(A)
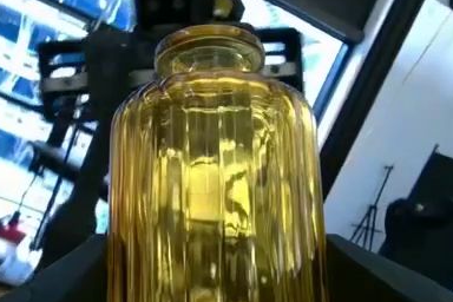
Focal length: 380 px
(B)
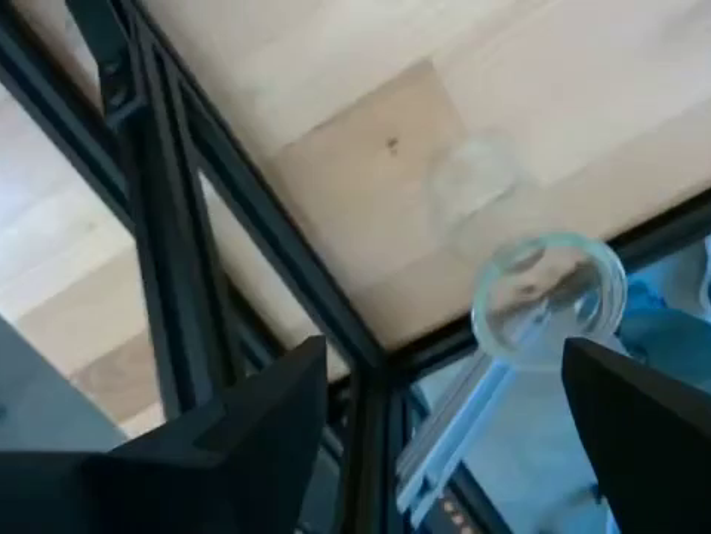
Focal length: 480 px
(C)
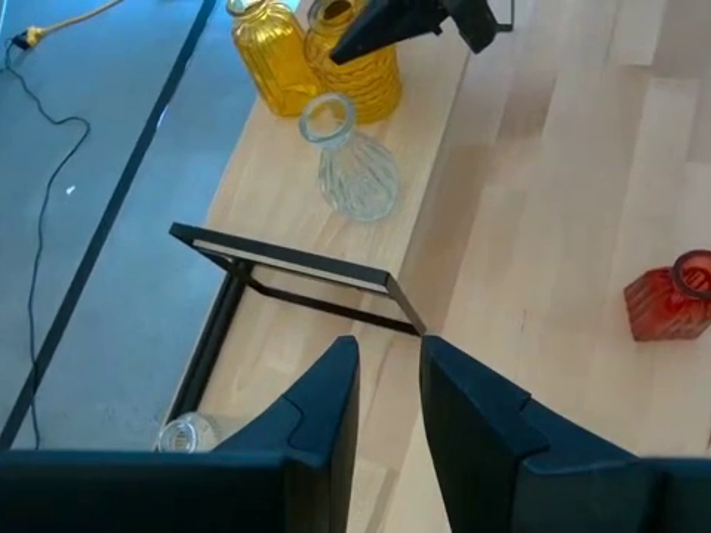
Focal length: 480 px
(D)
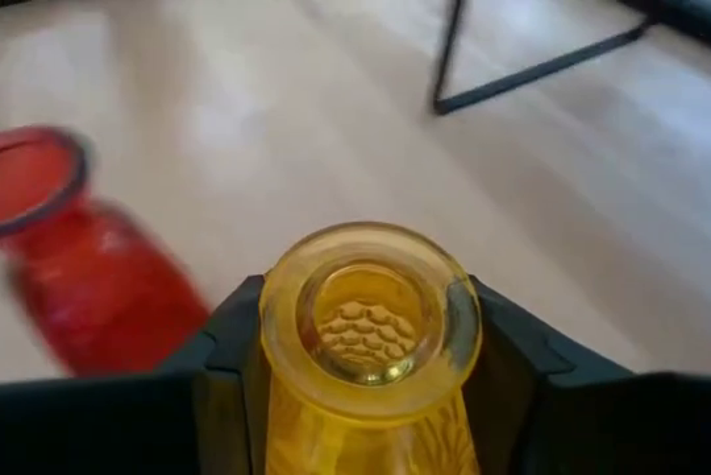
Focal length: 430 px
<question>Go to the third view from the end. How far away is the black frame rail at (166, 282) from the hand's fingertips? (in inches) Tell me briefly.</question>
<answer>Roughly 3.8in.</answer>
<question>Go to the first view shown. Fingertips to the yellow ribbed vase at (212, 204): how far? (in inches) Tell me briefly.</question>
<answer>That's about 1.0in.</answer>
